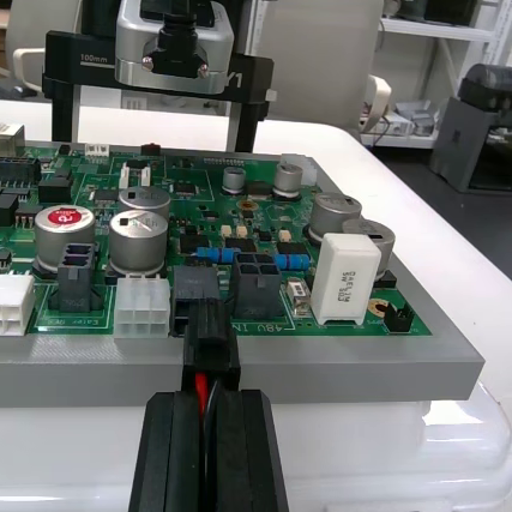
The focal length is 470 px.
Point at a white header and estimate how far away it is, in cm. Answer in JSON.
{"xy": [139, 306], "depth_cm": 12.2}
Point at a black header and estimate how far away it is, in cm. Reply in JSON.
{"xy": [196, 285], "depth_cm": 13.1}
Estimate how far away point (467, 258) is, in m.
0.498
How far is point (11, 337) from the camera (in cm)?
11.7
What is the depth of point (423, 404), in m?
0.144
